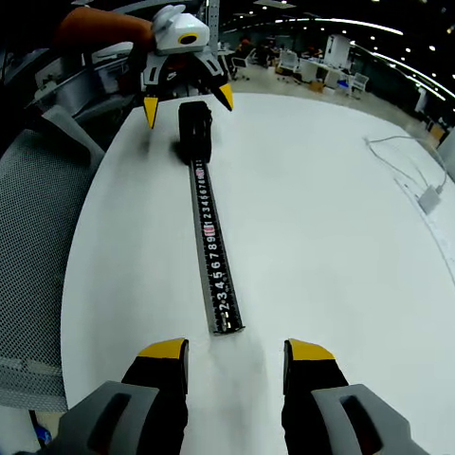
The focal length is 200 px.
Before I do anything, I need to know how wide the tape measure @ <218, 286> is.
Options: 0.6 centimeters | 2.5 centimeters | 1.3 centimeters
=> 2.5 centimeters
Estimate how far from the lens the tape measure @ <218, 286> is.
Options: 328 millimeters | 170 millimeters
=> 170 millimeters
